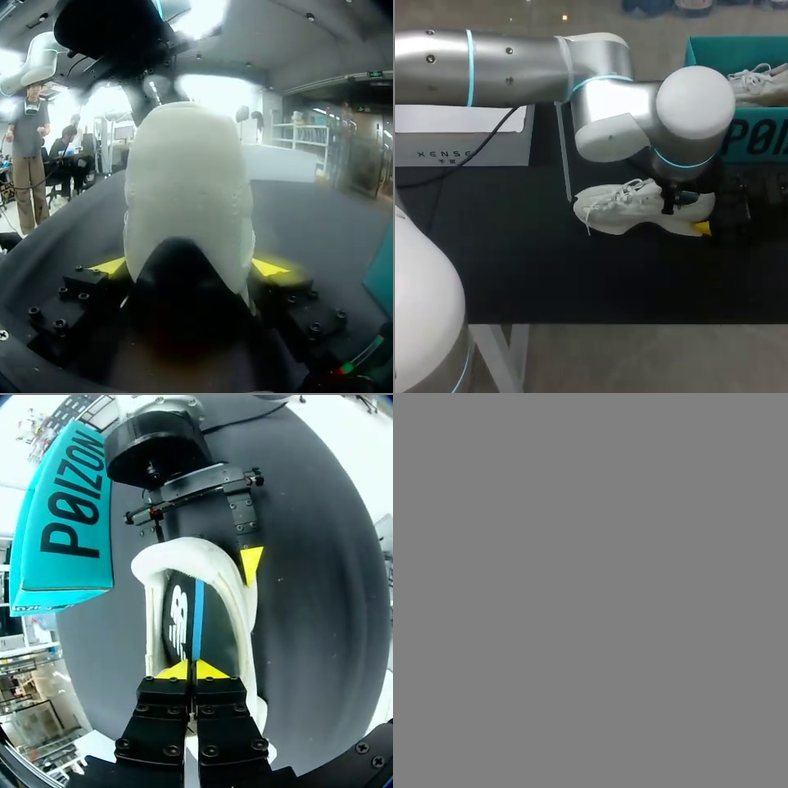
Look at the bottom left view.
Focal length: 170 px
Q: The soft white padded collar seen at [145, 572] is how far from the camera (m)? Return JSON.
A: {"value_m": 0.111}
Q: Depth of the spot at pixel [69, 506] from the viewer (m)? Return JSON.
A: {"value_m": 0.191}
Q: How far into the scene is the spot at pixel [238, 721], counting from the camera (m)? Return JSON.
A: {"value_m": 0.058}
Q: The spot at pixel [288, 508] is less than 0.1 m from camera, true? Return JSON.
A: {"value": false}
Q: the depth at the spot at pixel [120, 542] (m)? Return JSON.
A: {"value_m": 0.259}
Q: Work out how far the spot at pixel [166, 535] is from the camera's viewpoint. Use m. Return JSON.
A: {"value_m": 0.223}
Q: How much is the distance from the soft white padded collar seen at [145, 572] to the spot at pixel [120, 542] (m)? Return JSON.
A: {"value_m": 0.187}
Q: What's the distance to the spot at pixel [265, 468] from the camera position (m)? Return JSON.
A: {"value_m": 0.169}
